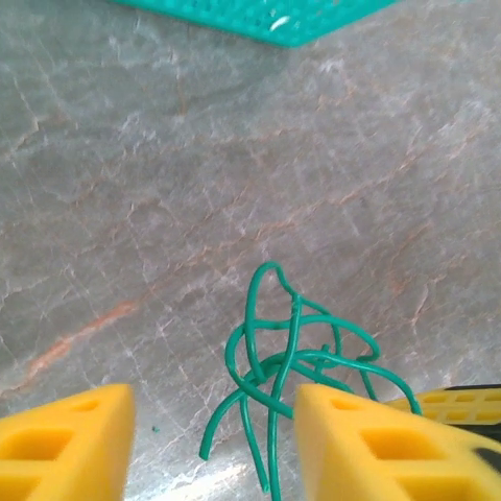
Query: Lining up with the teal basket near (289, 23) — what's the left/right and up/down move for the gripper, in millimetres?
Result: Right 42 mm, up 88 mm.
Query: How far must I push the gripper forward so the fingertips line up with the teal basket, in millimetres?
Result: ~198 mm.
